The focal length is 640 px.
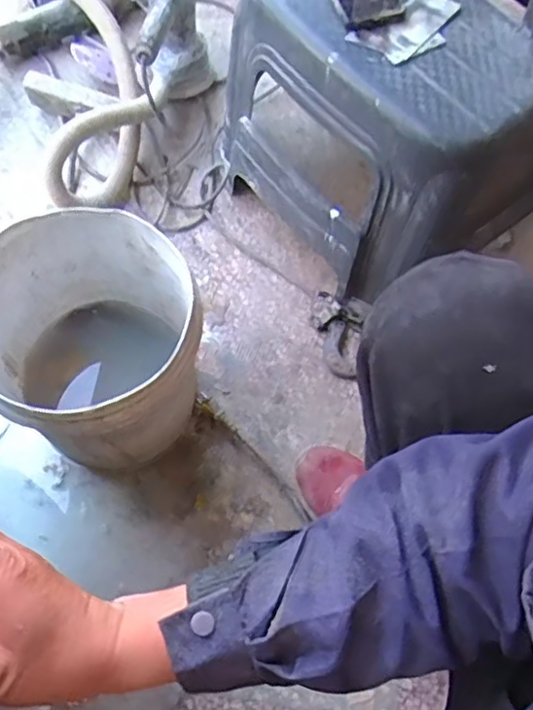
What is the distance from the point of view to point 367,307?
0.987 meters

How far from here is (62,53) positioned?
3.922 feet

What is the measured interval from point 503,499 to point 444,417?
7.7 cm

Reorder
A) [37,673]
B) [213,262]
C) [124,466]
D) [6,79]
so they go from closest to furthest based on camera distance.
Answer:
[37,673] → [124,466] → [213,262] → [6,79]

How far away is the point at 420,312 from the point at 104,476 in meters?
0.592

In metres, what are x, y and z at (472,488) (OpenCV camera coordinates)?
(0.114, 0.075, 0.354)

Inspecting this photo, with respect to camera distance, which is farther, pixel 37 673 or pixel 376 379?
pixel 376 379

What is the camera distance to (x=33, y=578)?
36.8cm

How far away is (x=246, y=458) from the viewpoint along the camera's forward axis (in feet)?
2.943

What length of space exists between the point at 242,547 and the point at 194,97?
0.929 metres

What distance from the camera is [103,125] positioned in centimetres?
99.9

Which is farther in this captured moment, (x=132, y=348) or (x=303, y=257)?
(x=303, y=257)

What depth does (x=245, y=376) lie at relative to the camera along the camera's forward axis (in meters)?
0.952

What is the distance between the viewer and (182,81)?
116.5cm

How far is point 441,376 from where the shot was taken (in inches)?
15.74

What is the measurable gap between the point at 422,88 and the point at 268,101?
47.9 centimetres

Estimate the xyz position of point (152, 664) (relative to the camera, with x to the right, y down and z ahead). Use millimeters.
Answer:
(-69, 187, 373)

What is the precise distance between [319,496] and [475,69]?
1.765ft

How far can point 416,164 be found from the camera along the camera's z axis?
76.9 cm

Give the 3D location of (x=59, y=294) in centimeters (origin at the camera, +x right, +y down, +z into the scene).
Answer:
(-27.9, -8.1, 86.8)

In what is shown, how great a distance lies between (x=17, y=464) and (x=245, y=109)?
2.022 feet

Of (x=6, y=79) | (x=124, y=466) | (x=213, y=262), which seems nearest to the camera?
(x=124, y=466)
